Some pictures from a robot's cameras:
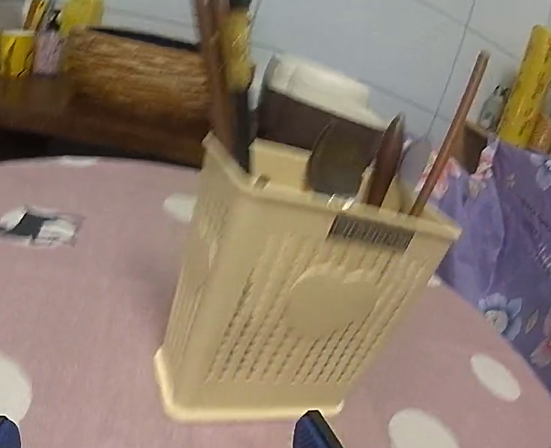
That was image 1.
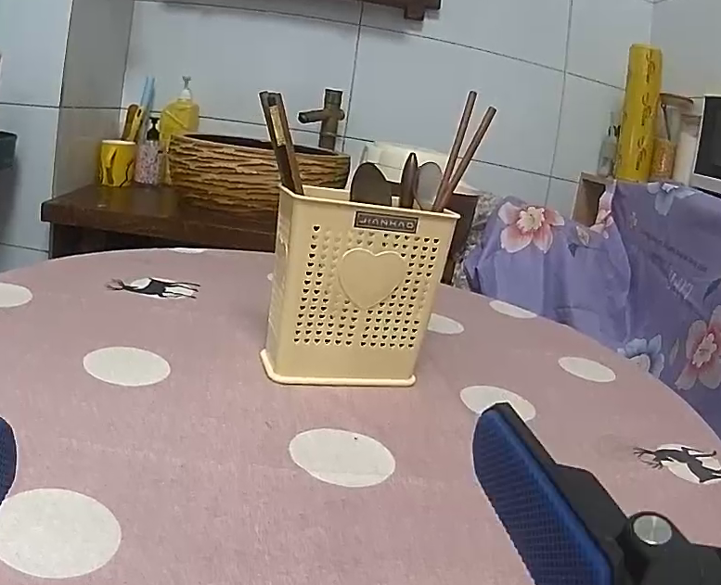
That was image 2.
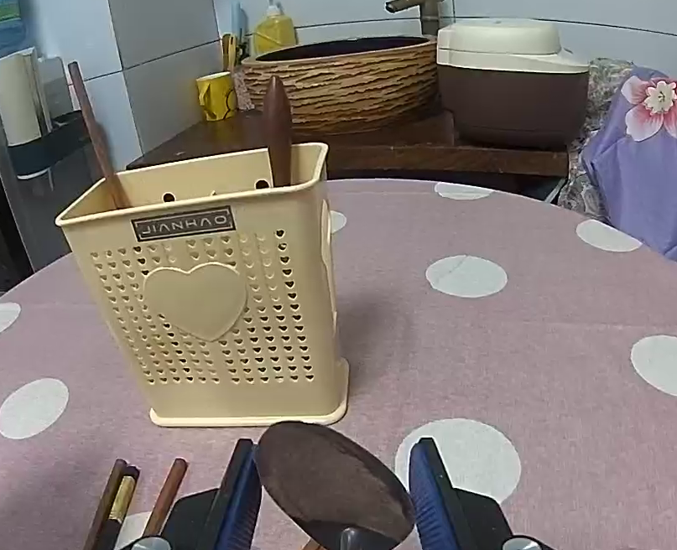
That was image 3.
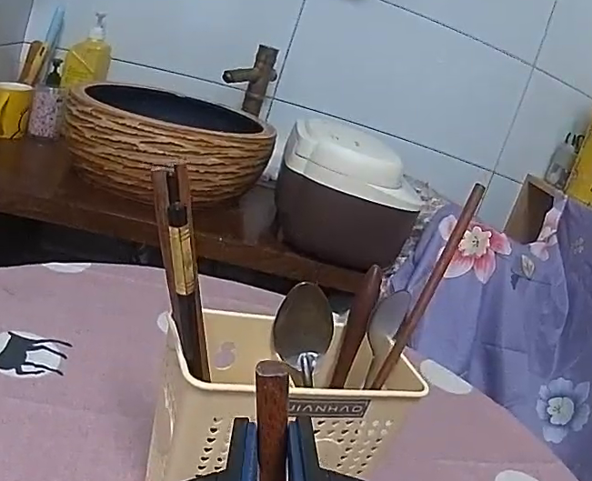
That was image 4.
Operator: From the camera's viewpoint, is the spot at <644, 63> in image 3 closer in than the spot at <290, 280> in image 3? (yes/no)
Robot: No
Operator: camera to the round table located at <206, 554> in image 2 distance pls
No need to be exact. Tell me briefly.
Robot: Maybe 260 mm.
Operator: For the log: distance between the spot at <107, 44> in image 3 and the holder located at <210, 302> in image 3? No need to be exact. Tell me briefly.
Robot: Around 874 mm.
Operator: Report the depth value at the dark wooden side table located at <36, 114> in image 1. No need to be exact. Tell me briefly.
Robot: Roughly 701 mm from the viewpoint.
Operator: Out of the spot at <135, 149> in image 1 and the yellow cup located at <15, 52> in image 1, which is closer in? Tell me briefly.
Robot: The spot at <135, 149> in image 1, it seems.
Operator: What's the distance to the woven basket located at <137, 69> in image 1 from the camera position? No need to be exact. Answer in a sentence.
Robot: The depth is 740 mm.
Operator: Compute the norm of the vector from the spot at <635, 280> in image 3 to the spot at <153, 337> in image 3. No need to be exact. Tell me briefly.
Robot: Close to 389 mm.
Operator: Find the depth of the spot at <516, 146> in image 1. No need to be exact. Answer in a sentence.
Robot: It's 1163 mm away.
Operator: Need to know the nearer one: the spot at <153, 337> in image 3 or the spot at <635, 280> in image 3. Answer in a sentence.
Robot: That would be the spot at <153, 337> in image 3.
